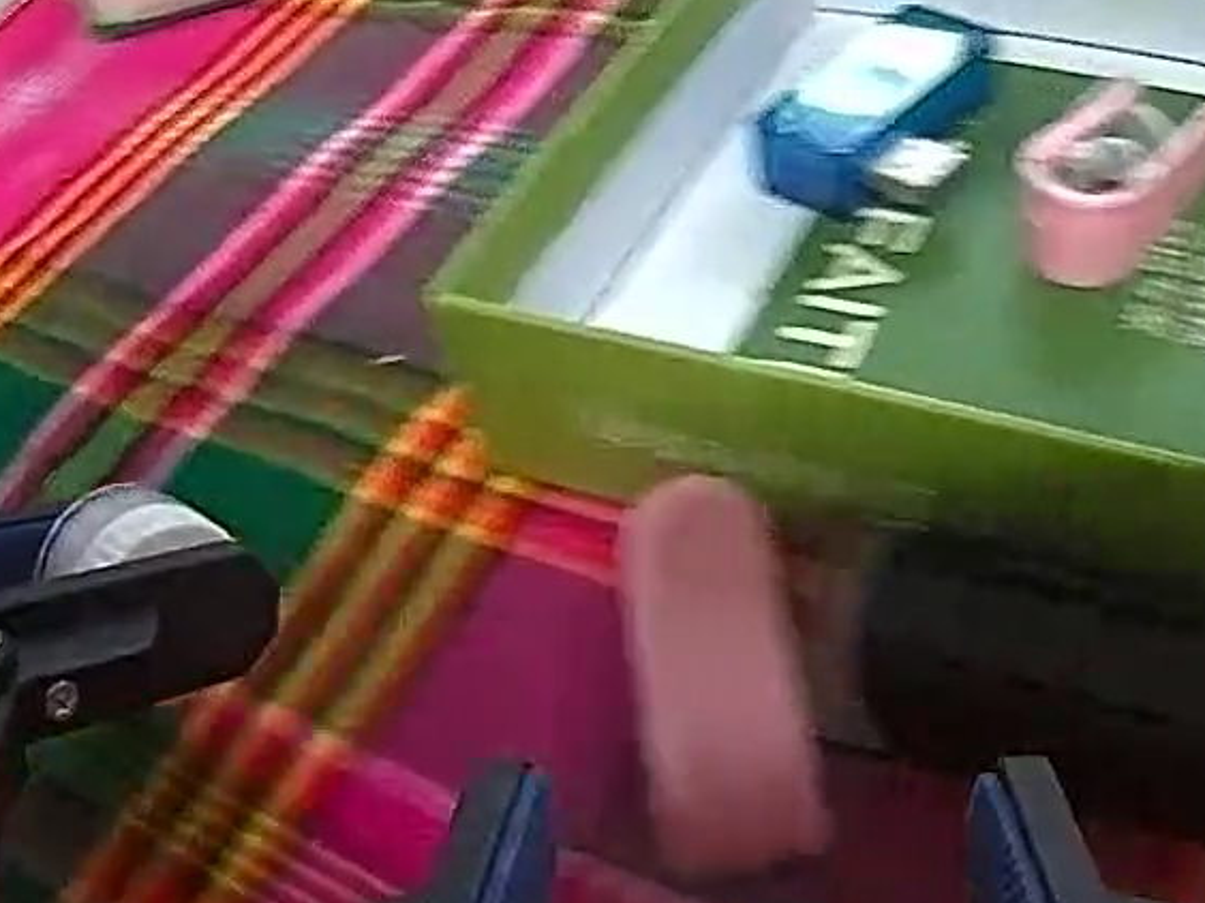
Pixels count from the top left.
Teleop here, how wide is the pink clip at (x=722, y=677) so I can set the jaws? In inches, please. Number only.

0.8

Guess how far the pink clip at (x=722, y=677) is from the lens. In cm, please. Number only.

14.8

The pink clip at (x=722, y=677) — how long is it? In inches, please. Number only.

2.0

